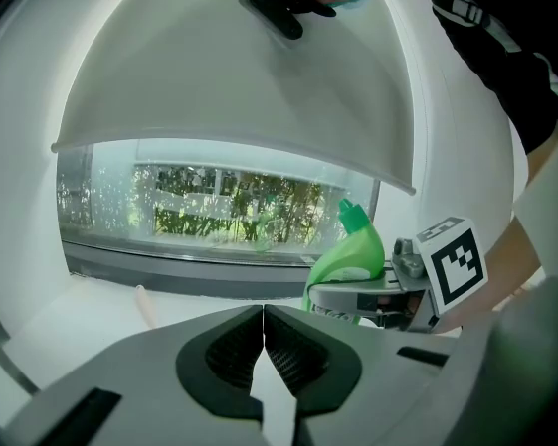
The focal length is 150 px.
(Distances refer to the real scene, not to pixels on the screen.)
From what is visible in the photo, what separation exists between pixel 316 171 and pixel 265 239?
0.985 feet

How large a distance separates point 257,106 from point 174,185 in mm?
394

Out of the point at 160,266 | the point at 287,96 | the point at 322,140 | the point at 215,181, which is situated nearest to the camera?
the point at 287,96

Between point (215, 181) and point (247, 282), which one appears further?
point (215, 181)

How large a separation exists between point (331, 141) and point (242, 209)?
350 mm

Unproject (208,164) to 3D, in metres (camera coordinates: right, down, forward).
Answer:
(-0.218, -0.188, 0.427)

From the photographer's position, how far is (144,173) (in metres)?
0.378

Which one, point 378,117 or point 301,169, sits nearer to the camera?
point 378,117

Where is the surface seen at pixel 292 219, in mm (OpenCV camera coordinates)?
(50, -15, 541)

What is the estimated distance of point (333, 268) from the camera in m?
0.163

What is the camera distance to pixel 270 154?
0.457 metres

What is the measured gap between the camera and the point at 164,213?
1.396 feet

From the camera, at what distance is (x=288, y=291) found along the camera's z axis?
1.178ft

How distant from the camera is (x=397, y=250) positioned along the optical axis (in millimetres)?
167

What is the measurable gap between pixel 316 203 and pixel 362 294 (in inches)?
17.27

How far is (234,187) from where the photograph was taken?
18.33 inches

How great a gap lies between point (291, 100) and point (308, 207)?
0.386 metres

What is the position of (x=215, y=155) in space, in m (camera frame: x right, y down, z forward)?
(-0.194, -0.215, 0.424)

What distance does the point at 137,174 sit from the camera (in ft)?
1.216

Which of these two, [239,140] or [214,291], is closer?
[239,140]

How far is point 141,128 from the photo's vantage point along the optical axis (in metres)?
0.137

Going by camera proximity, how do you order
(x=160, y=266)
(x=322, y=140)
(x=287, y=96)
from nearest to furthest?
(x=287, y=96) → (x=322, y=140) → (x=160, y=266)

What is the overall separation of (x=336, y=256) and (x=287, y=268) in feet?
0.898
